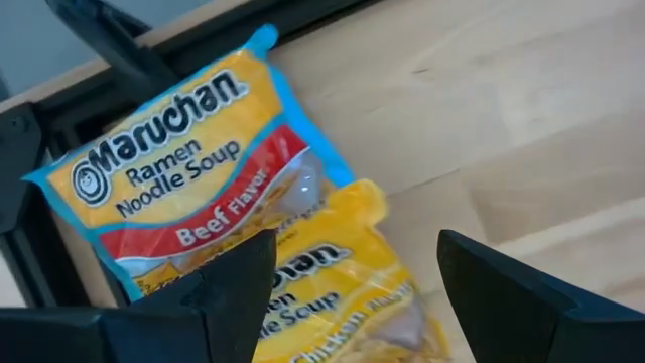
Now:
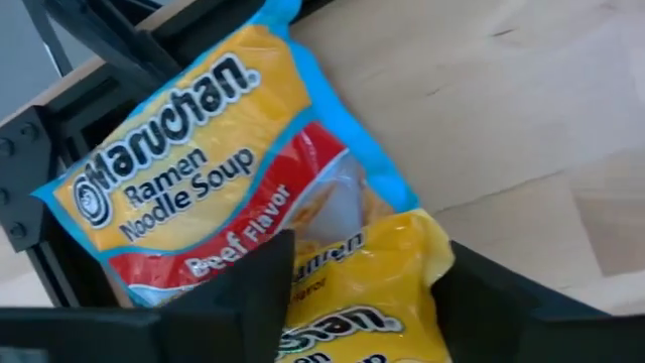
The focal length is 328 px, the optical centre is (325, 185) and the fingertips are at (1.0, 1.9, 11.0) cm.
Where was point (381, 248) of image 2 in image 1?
[337, 206]
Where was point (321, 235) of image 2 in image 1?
[289, 209]
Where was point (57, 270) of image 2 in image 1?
[30, 257]
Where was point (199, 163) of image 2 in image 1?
[194, 151]
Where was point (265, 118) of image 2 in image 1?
[251, 118]
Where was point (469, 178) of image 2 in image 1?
[395, 174]
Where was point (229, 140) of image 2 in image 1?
[221, 134]
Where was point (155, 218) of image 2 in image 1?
[152, 195]
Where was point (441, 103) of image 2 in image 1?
[376, 119]
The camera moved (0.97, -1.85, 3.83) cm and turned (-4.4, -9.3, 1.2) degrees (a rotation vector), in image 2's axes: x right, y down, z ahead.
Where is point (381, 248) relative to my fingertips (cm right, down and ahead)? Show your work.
Same point in image 1: (337, 206)
Lens distortion: small
With the camera's turn undone = (337, 206) rotated by (4.4, 9.3, -1.2) degrees = (391, 180)
Shift in y = 180 − 248 = -68 px
Pixels from centre = 180 − 185 = -5 px
Depth = (focal length × move down − pixels from centre × move ahead) / shift = (328 × (-1.85) − (-5) × 3.83) / (-68) = (-606.8 − (-19.15)) / (-68) = -587.65 / (-68) = 8.6 cm
Right of the camera = (x − centre x) × depth / focal length = (381 − 325) × 8.6 / 328 = 1.5 cm
Down from the camera = (y − centre y) × depth / focal length = (248 − 185) × 8.6 / 328 = 1.7 cm
Offset = (right, down, depth) − fingertips = (1.5, 1.7, 8.6) − (1.0, 1.9, 11.0) = (0.5, -0.2, -2.4) cm
Between the fingers? maybe
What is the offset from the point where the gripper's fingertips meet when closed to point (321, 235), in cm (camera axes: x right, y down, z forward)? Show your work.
Same point in image 1: (289, 209)
Lens distortion: small
With the camera's turn undone = (289, 209) rotated by (4.4, 9.3, -1.2) degrees = (343, 184)
Shift in y = 184 − 235 = -51 px
Pixels from centre = 184 − 185 = -1 px
Depth = (focal length × move down − pixels from centre × move ahead) / shift = (328 × (-1.85) − (-1) × 3.83) / (-51) = (-606.8 − (-3.83)) / (-51) = -602.97 / (-51) = 11.8 cm
Right of the camera = (x − centre x) × depth / focal length = (321 − 325) × 11.8 / 328 = -0.1 cm
Down from the camera = (y − centre y) × depth / focal length = (235 − 185) × 11.8 / 328 = 1.8 cm
Offset = (right, down, depth) − fingertips = (-0.1, 1.8, 11.8) − (1.0, 1.9, 11.0) = (-1.1, -0.1, 0.8) cm
Between the fingers? maybe
